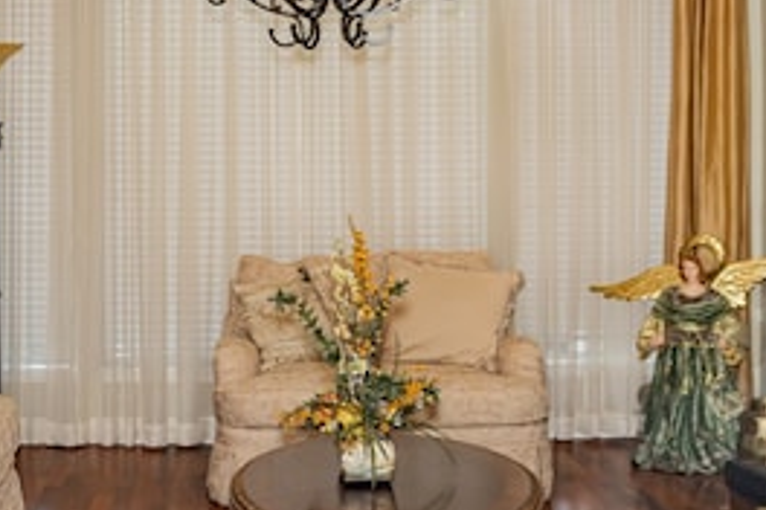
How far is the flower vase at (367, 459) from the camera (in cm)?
368.8
